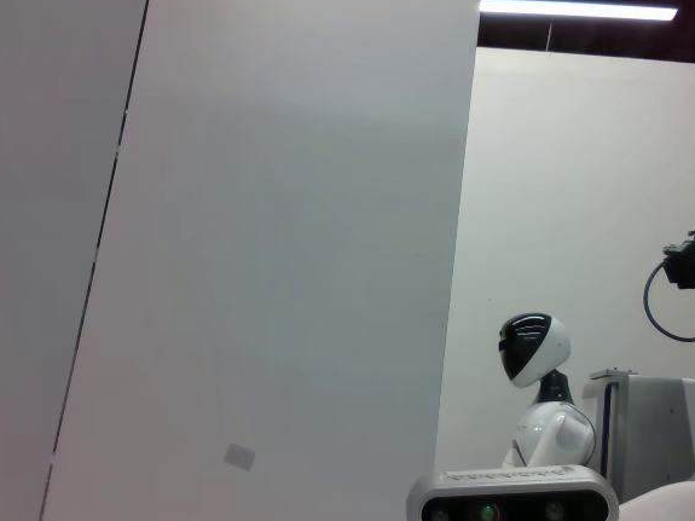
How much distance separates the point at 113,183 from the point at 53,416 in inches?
10.24

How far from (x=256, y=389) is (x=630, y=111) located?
2550 mm

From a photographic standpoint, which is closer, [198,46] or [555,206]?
[198,46]

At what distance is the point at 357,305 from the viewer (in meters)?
0.786

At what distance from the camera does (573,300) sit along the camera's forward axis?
2743mm

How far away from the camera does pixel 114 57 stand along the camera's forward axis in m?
0.815

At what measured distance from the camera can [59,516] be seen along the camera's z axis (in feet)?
2.490

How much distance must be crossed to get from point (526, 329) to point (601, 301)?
2.833 ft

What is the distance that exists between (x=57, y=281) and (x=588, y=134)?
8.287ft

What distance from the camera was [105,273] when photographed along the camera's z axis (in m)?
0.809

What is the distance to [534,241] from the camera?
2.799 m

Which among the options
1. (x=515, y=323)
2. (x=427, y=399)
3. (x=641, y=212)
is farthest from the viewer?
(x=641, y=212)

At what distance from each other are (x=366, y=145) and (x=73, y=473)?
0.468m

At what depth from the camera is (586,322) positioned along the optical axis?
2723 mm

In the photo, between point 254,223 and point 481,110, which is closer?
point 254,223

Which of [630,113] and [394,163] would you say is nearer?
[394,163]

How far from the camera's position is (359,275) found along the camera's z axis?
793 millimetres

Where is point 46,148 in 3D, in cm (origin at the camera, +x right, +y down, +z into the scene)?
(-28.4, -10.6, 69.9)

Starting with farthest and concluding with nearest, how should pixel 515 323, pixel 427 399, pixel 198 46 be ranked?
pixel 515 323 → pixel 198 46 → pixel 427 399

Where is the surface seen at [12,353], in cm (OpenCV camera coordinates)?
(-30.6, 8.5, 67.8)

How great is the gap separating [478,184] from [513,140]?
228 millimetres

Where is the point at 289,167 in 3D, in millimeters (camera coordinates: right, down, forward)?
(-65, -105, 826)

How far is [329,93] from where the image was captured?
844 millimetres
